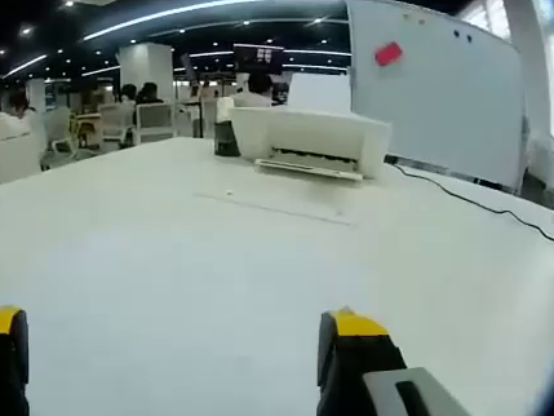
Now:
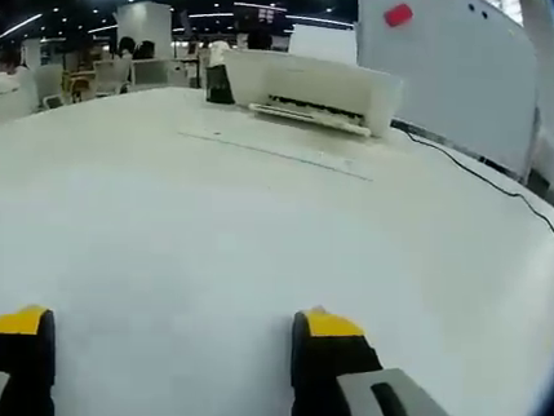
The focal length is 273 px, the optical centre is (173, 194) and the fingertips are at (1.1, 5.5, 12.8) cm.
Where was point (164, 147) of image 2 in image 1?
[176, 210]
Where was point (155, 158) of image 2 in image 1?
[169, 221]
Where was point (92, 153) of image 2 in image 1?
[111, 216]
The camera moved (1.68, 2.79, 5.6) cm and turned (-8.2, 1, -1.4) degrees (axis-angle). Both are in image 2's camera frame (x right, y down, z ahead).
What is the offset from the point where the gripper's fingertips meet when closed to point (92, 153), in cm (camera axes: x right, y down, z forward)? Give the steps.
Match in image 1: (111, 216)
Lens distortion: too large to triangulate
Depth ≈ 34.2 cm
Right of the camera ≈ -10.5 cm
Down from the camera ≈ -5.3 cm
Offset = (right, down, depth) − fingertips = (-10.5, -5.3, 34.2) − (1.1, 5.5, 12.8) = (-11.6, -10.8, 21.4) cm
Between the fingers? no
